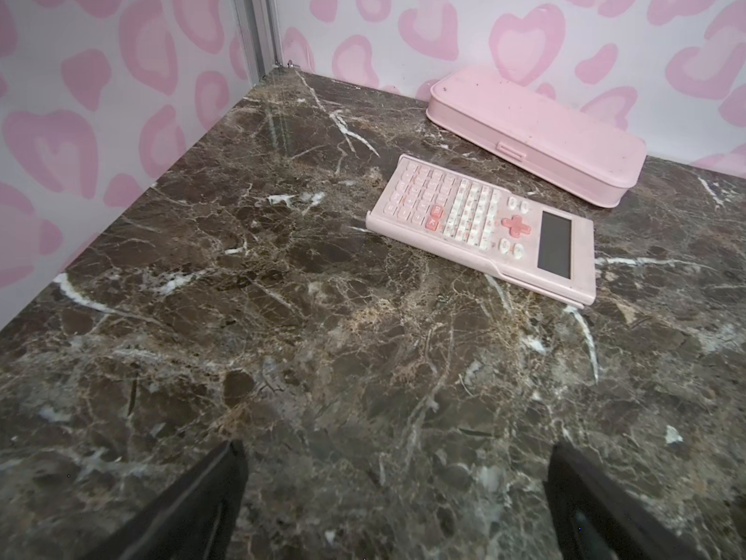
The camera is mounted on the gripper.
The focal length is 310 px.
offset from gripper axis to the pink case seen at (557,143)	right 14.6 cm and up 6.4 cm
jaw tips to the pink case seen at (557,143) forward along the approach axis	23.6 cm
